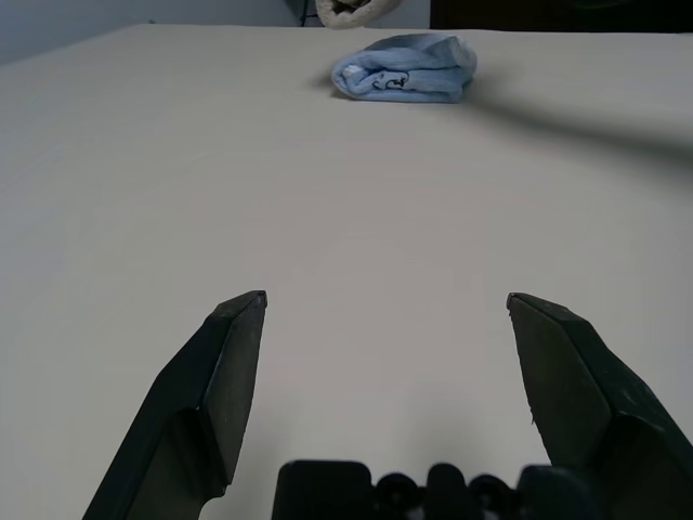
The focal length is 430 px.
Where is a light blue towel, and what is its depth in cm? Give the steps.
Pixel: (403, 67)
Opposite edges: (334, 68), (475, 68)
Apparent span = 475 - 334 = 141 px
Actual span ≈ 16.3 cm
Distance from the camera = focal length · actual span / apparent span = 430 · 16.3 / 141 = 49.7 cm
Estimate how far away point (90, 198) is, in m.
0.378
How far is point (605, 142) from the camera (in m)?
0.379
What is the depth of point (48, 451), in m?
0.196
